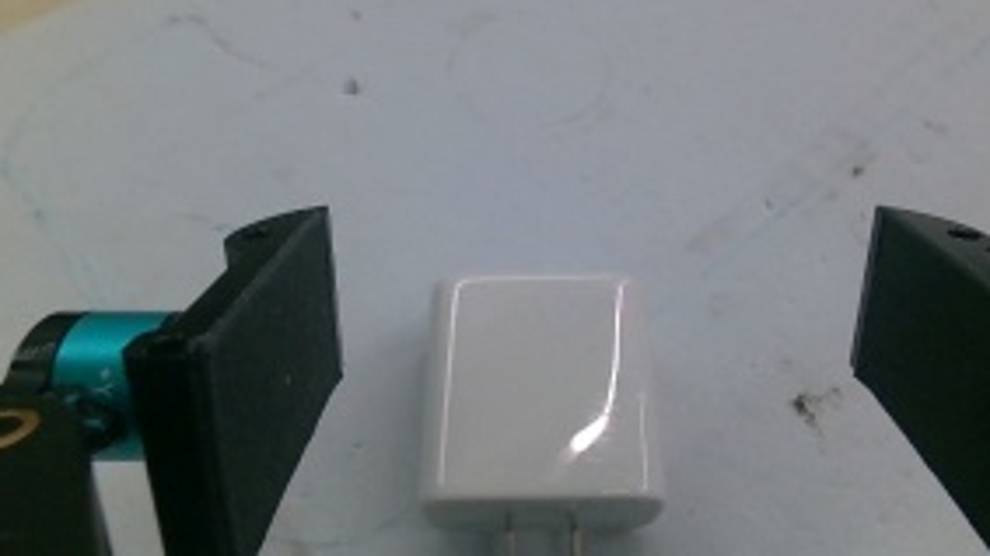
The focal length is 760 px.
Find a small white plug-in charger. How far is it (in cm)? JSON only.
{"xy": [543, 396], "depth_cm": 15.0}
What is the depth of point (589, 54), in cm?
24.0
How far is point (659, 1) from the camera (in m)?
0.25
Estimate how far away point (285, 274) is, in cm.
8.6
